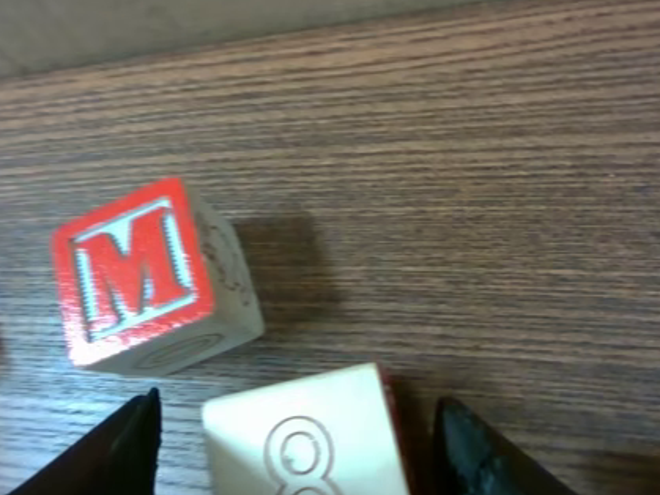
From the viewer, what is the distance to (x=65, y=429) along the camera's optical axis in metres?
0.120

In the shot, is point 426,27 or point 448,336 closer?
point 448,336

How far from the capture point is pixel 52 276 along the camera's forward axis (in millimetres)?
134

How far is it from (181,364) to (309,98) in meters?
0.075

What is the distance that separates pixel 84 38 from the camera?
0.142m

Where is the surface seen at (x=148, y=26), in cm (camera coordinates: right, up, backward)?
(-5.1, 6.2, -13.8)

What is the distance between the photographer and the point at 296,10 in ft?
0.439

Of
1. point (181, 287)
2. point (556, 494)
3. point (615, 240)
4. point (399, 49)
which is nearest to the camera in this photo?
point (556, 494)

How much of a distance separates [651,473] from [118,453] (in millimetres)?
94

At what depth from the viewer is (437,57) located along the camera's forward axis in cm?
13.3

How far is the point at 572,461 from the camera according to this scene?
0.102 meters

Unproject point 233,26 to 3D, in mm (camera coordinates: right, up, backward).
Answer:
(-27, 62, -139)

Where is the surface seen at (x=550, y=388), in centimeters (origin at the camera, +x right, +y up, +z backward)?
(4.4, -2.8, -10.6)

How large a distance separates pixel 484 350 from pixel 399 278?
0.077ft

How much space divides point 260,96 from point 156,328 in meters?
0.074

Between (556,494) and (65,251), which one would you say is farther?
(65,251)

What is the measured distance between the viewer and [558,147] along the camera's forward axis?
0.121 m

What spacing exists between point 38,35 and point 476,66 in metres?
0.123

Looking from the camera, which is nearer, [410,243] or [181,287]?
[181,287]

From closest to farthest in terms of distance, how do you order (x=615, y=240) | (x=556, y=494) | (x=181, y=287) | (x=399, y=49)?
1. (x=556, y=494)
2. (x=181, y=287)
3. (x=615, y=240)
4. (x=399, y=49)

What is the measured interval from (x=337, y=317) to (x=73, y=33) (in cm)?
11.1

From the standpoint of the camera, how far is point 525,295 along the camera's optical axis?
112 mm

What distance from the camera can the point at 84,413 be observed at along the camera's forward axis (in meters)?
0.121
